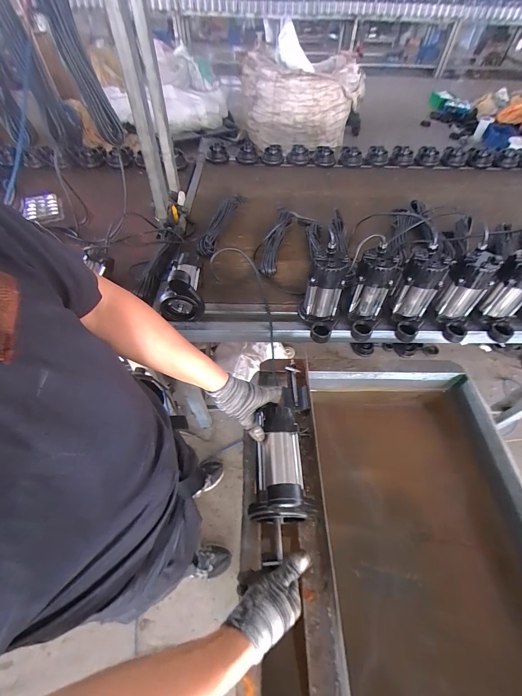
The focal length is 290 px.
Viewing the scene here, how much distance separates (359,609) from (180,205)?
4.434 feet

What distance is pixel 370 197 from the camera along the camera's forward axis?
1253mm

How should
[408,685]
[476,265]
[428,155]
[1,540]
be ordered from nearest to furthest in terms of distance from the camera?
[1,540]
[408,685]
[476,265]
[428,155]

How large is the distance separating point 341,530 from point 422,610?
0.202 m

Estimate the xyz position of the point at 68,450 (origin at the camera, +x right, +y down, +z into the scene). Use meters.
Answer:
(-0.162, 0.087, 0.245)

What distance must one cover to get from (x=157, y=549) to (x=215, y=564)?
0.832 meters

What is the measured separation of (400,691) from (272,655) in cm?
24.7

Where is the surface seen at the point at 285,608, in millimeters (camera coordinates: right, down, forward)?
(33, 357, 398)

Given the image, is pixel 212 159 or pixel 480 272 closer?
pixel 480 272

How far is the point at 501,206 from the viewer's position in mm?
1293

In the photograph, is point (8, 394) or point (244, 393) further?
point (244, 393)

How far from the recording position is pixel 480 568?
60.1cm

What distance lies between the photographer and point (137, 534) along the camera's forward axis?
36.5 centimetres

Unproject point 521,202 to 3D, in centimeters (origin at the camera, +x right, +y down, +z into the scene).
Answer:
(115.0, -64.0, 128.2)

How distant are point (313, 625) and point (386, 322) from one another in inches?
27.75

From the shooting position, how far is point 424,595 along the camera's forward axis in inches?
24.21

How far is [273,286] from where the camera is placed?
93.9cm

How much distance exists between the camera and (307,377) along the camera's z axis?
735 millimetres

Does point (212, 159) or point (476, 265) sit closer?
point (476, 265)

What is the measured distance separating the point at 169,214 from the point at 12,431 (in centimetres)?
97.3

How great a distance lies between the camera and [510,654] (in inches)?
20.50

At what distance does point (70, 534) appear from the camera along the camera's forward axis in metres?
0.235

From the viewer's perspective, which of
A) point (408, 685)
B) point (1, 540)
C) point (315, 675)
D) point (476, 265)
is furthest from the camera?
point (476, 265)
